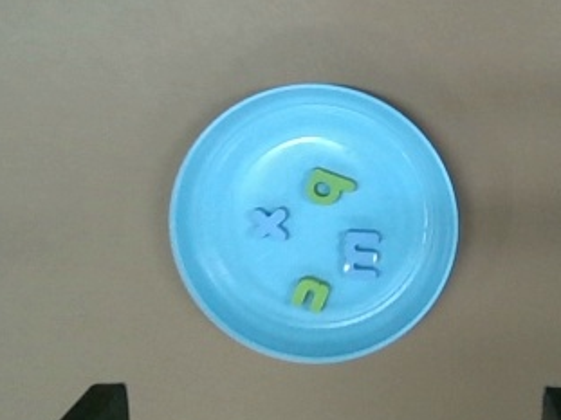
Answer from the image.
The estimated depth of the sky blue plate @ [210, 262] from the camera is 20.5 inches.
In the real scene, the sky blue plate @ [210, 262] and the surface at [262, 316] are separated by 2.2 inches, point to point.
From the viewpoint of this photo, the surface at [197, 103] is 20.0 inches away.
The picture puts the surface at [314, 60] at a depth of 19.2 inches.
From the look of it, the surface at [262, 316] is 20.7 inches from the camera.
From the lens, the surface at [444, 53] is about 18.6 inches away.
